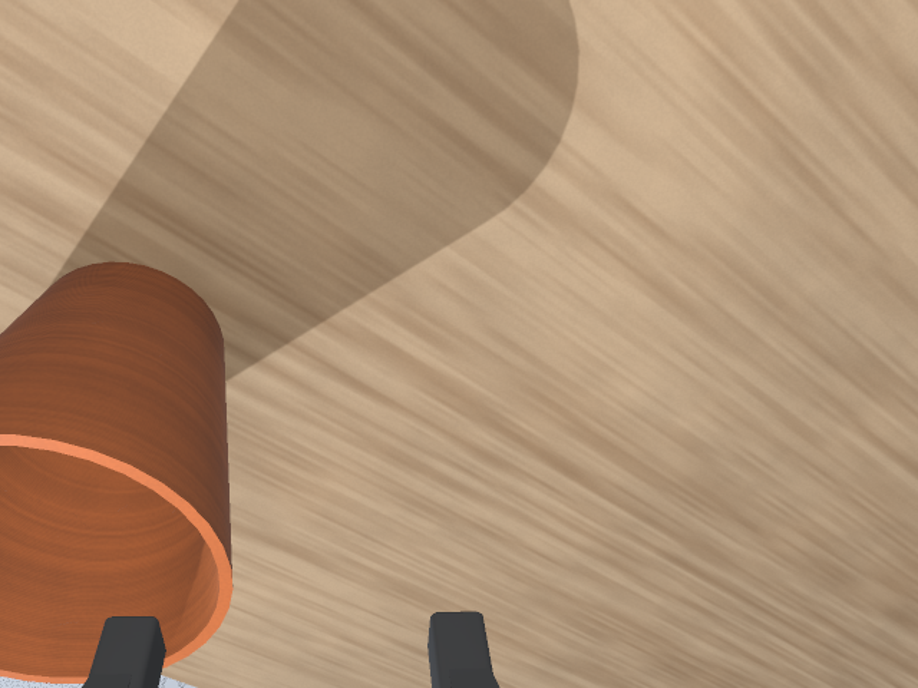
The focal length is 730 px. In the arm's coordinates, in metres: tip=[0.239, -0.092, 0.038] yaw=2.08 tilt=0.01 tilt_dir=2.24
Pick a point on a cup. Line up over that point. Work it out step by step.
Cup: at (49, 521)
Where the gripper would land: (311, 291)
Offset right in the image ≈ -0.078 m
Offset up in the image ≈ -0.048 m
Image right, in the arm's axes = (cos(yaw), sin(yaw)) = (cos(2.08), sin(2.08)) = (-0.487, 0.873)
Image up, in the arm's axes = (-sin(yaw), cos(yaw)) = (-0.873, -0.487)
Move = offset right × image right + offset up × image up = -0.078 × (-0.487, 0.873) + (-0.048) × (-0.873, -0.487) = (0.080, -0.045) m
Goal = tip + move = (0.239, -0.092) + (0.080, -0.045) = (0.319, -0.137) m
Length of the move = √(0.080² + (-0.045)²) = 0.092 m
Already lined up (within 0.02 m)? 0.092 ≥ 0.02, so no
